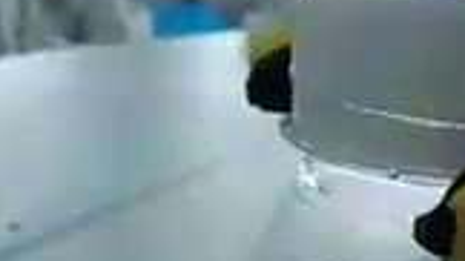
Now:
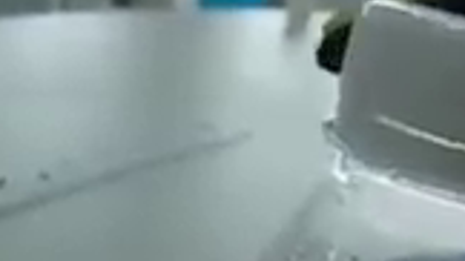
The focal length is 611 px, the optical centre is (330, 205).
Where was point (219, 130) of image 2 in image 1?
[188, 161]
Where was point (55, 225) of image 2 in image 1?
out of view
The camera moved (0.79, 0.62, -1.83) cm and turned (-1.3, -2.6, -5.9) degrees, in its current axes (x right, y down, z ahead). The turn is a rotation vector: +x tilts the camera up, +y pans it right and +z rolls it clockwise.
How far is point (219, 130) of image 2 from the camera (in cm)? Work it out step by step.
Match in image 1: (188, 161)
Lens distortion: small
Without the rotation = (188, 161) rotated by (1.3, 2.6, 5.9) degrees = (223, 135)
Shift in y = 135 - 130 = 5 px, too small to triangulate
Depth ~ 57.5 cm
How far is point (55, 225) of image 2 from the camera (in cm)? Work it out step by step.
Match in image 1: out of view, so can't triangulate
Depth ~ 34.5 cm
